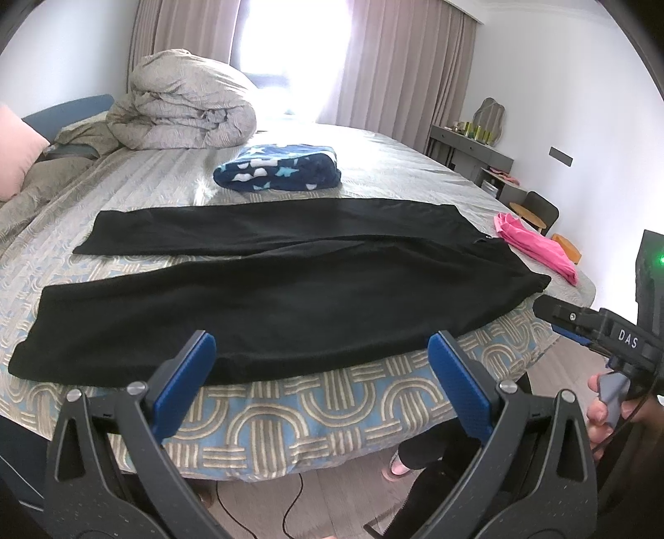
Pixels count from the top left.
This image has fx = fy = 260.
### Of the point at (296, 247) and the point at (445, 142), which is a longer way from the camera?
the point at (445, 142)

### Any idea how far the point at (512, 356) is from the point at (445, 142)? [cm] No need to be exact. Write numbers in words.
two hundred fifty-six centimetres

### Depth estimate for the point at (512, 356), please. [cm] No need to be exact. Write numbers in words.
twenty-four centimetres

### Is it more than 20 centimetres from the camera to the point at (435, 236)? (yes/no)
yes

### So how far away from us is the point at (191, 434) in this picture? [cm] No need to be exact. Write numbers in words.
fourteen centimetres

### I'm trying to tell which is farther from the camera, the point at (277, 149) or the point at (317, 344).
the point at (277, 149)

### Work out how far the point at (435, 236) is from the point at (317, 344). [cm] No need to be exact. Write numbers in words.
thirty-four centimetres

